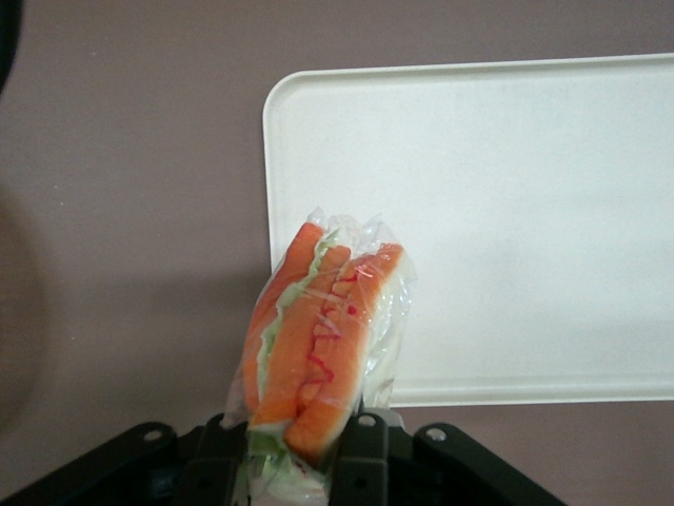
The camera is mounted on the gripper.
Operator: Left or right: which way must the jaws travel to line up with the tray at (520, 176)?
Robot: right
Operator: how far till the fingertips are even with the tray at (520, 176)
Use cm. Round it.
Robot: 17 centimetres
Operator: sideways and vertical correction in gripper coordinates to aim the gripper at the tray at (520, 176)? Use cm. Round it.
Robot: right 15 centimetres, then up 9 centimetres
